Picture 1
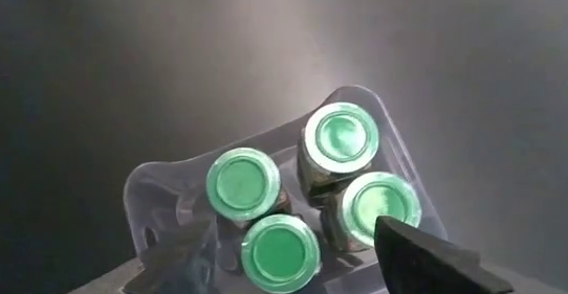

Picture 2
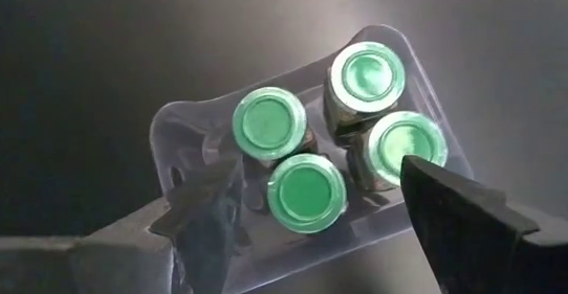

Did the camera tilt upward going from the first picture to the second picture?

no

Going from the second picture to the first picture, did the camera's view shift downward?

no

